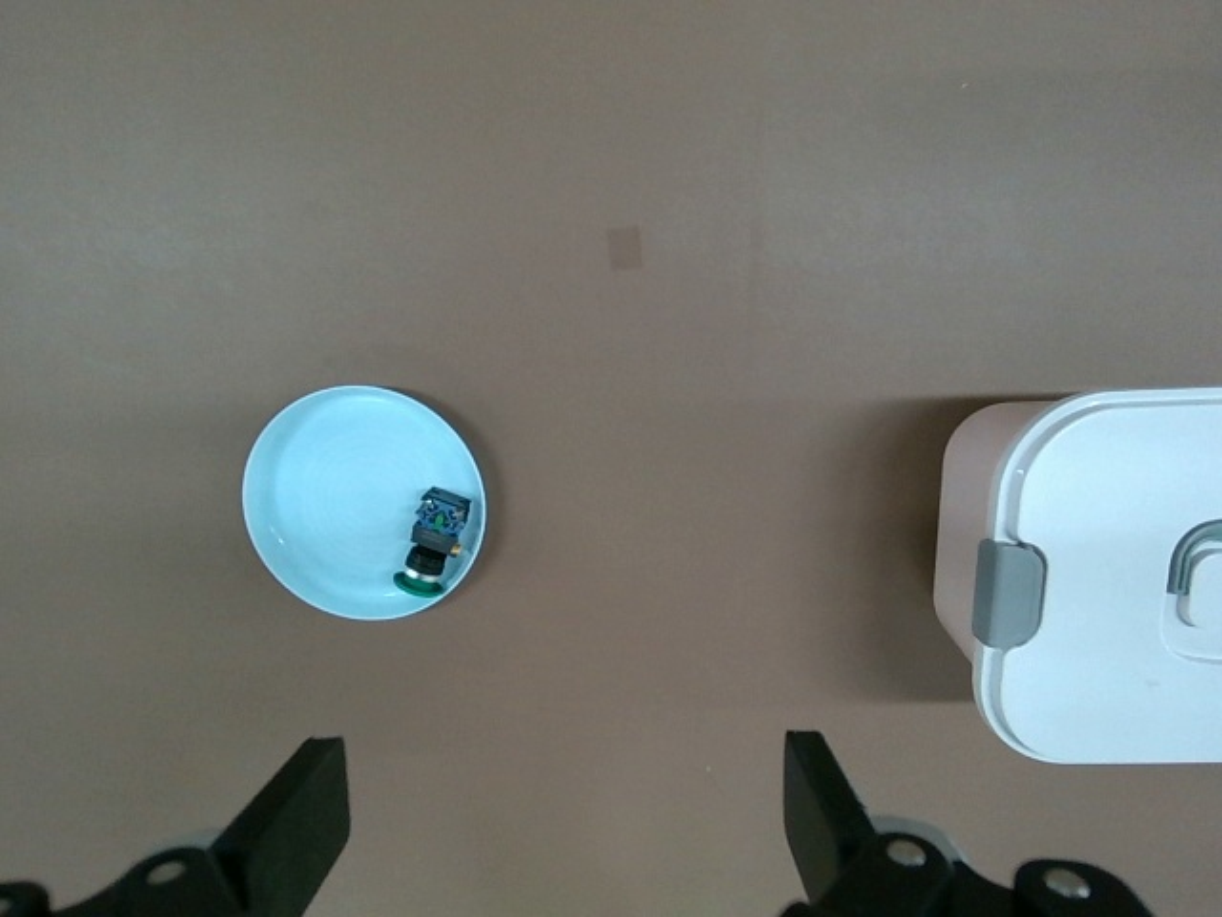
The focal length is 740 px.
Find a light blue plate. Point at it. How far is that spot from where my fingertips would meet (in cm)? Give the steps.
Where the fingertips would meet: pixel (570, 746), depth ≈ 16.4 cm
Light blue plate: pixel (340, 467), depth ≈ 57.3 cm
Ahead = object depth - fingertip depth = 57.3 - 16.4 = 40.9 cm
Right of the fingertips ≈ -20.4 cm
Down from the fingertips ≈ -6.2 cm
Total distance = sqrt(ahead^2 + right^2 + down^2) = sqrt(40.9^2 + (-20.4)^2 + (-6.2)^2) = 46.1 cm
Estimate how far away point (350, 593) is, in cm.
59.0
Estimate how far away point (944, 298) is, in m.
0.549
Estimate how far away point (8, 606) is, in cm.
59.7
